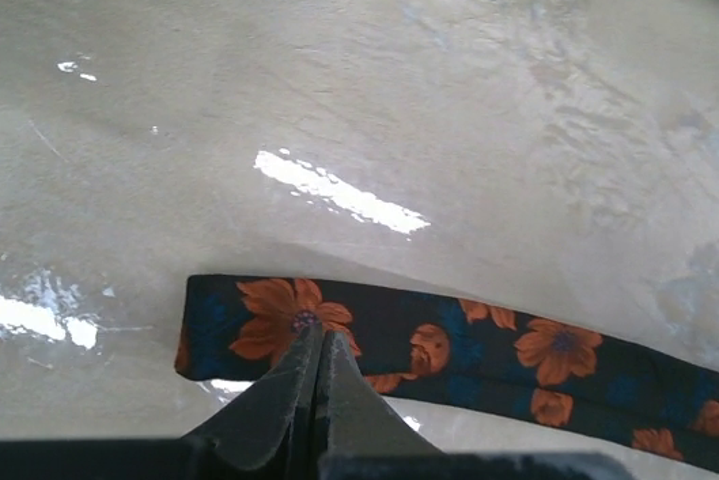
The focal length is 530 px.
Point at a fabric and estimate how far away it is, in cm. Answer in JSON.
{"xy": [427, 347], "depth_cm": 20.7}
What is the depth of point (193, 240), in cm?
19.4
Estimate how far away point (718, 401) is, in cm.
26.2
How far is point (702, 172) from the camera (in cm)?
26.2
